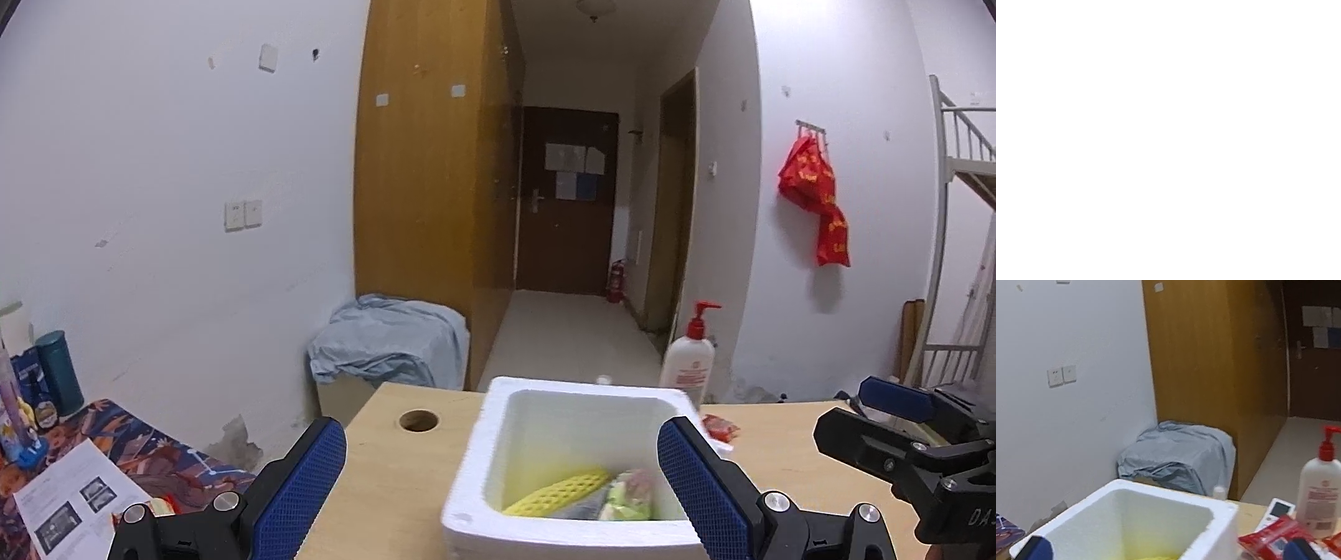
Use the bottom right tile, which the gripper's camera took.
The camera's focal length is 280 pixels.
The depth at the pump bottle seen at (1320, 490) is 0.38 m.
In terms of distance to the camera, between the point at (1049, 443) and the point at (1123, 436) the larger belongs to the point at (1123, 436).
Looking through the camera, the point at (1205, 385) is about 1.76 m away.
The distance separating the point at (1049, 443) and the pump bottle seen at (1320, 490) is roughly 1.17 m.
The distance from the camera to the point at (1122, 317) is 1.63 m.
From the lens, the point at (1191, 412) is about 1.87 m away.
